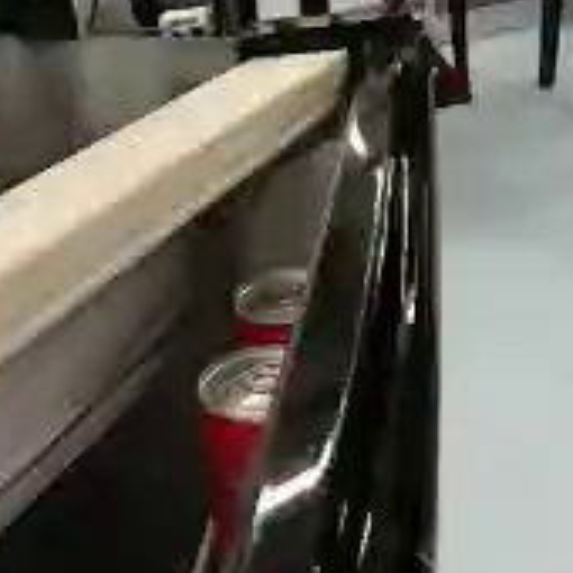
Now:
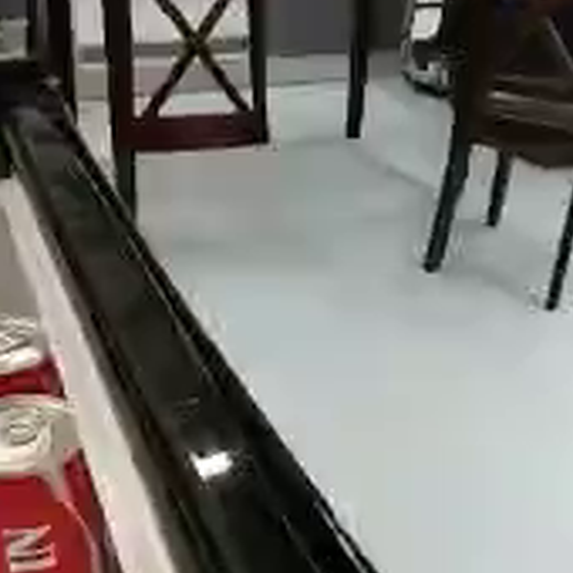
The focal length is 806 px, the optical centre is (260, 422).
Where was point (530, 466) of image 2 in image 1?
out of view
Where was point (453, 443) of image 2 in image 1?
out of view
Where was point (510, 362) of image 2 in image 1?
out of view
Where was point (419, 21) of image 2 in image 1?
out of view
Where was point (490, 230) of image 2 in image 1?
out of view
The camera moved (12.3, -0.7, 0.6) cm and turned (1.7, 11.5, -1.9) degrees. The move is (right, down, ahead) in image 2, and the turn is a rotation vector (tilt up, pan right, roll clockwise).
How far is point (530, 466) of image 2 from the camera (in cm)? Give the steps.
Match in image 1: out of view, so can't triangulate
Estimated depth ≈ 148.5 cm
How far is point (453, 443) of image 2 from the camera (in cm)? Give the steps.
Match in image 1: out of view, so can't triangulate
Estimated depth ≈ 154.0 cm
